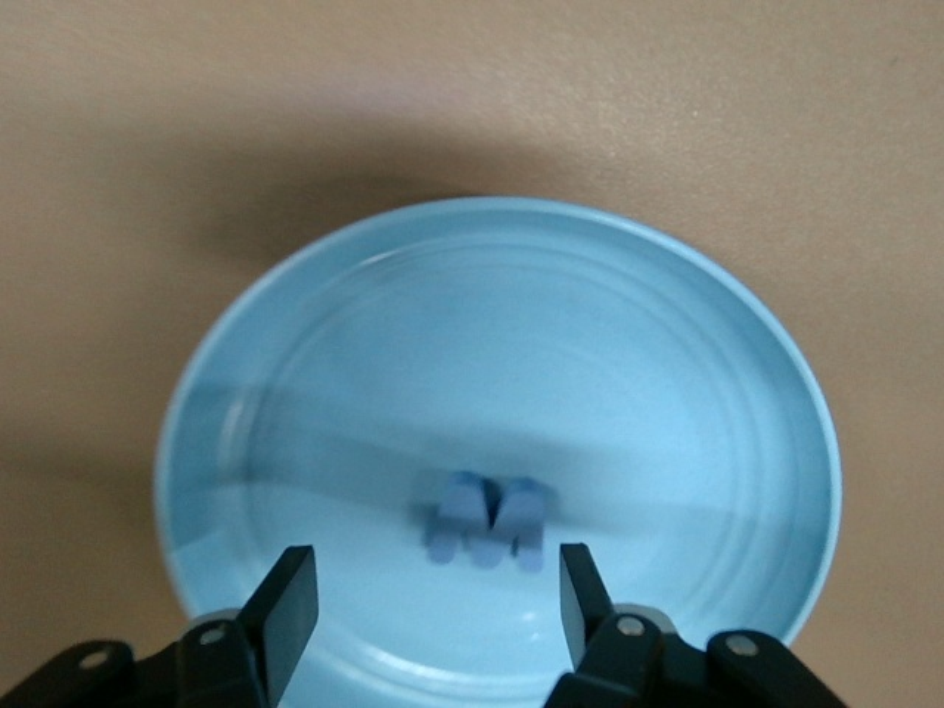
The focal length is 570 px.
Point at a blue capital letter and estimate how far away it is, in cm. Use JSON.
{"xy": [483, 521], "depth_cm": 17.9}
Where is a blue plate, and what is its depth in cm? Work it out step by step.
Position in the image: (693, 382)
Edge pixels: (158, 452), (838, 452)
Span in the image = 838 - 158 = 680 px
True span: about 19.2 cm
Distance = focal length * true span / span in the image = 570 * 19.2 / 680 = 16.1 cm
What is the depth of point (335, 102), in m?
0.15
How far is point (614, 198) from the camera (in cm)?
15.9
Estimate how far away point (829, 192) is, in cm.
15.7
